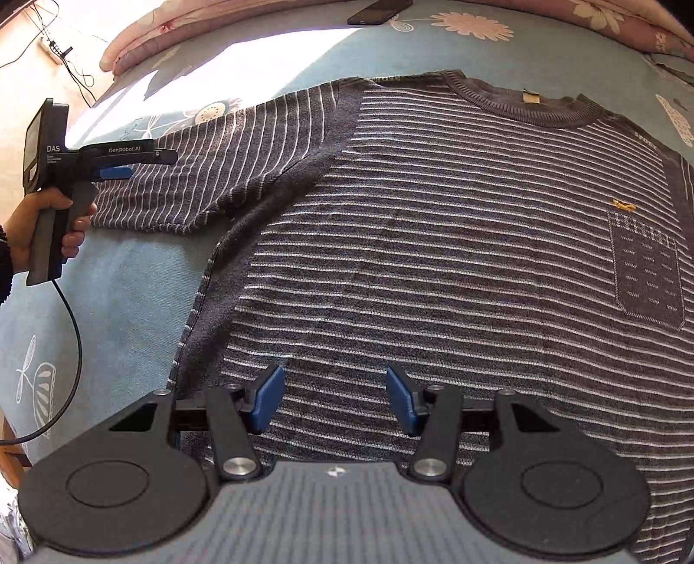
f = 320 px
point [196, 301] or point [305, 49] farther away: point [305, 49]
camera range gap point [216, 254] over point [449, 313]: 1.8 in
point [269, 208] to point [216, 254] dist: 2.4 in
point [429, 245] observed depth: 9.4 in
